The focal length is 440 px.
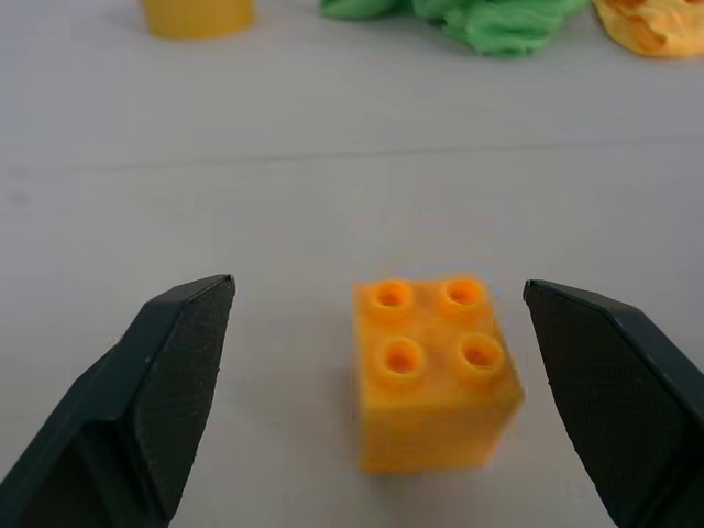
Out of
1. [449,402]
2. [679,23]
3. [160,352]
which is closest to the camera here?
[160,352]

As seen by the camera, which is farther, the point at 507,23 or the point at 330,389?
the point at 507,23

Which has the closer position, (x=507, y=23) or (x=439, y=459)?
(x=439, y=459)

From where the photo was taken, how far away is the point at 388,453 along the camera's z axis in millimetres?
102

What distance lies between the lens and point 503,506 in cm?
9.7

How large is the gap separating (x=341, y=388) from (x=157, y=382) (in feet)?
0.205

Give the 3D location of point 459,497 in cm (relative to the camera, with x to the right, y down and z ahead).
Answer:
(2.5, 5.4, 10.1)

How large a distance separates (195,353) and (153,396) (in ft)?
0.047

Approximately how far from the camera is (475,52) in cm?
31.6

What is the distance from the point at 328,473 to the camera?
104 mm

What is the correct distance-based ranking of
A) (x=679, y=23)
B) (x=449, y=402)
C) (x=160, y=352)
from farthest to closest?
1. (x=679, y=23)
2. (x=449, y=402)
3. (x=160, y=352)

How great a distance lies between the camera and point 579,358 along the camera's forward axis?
0.081 metres

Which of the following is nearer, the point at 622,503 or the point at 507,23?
the point at 622,503

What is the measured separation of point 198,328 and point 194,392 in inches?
0.44

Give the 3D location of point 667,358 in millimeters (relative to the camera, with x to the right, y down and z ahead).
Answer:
(47, 14, 64)

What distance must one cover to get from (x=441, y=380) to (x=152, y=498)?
0.187ft

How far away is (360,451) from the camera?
0.360 feet

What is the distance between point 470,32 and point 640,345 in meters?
0.327

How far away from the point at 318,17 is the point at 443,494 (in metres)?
0.404

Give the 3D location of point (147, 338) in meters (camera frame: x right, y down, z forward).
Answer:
(-0.031, 0.011, 0.066)

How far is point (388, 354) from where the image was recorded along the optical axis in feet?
0.315

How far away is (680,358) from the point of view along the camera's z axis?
0.064 meters

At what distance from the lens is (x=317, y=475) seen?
103 millimetres
